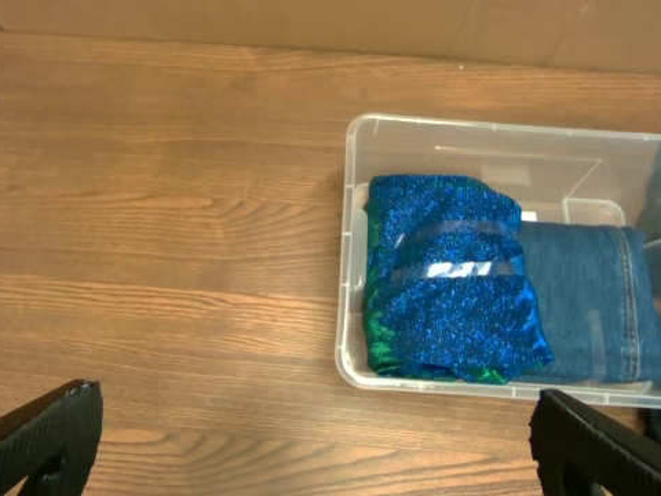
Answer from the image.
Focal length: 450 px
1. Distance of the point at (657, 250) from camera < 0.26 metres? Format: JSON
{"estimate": false}
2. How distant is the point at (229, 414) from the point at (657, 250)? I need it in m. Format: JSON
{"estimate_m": 0.519}
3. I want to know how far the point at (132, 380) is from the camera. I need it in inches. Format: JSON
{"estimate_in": 19.8}
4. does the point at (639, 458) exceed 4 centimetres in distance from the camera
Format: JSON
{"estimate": true}
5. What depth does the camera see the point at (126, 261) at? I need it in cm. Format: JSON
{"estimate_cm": 54.6}
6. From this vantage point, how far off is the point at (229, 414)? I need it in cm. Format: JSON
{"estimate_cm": 49.6}
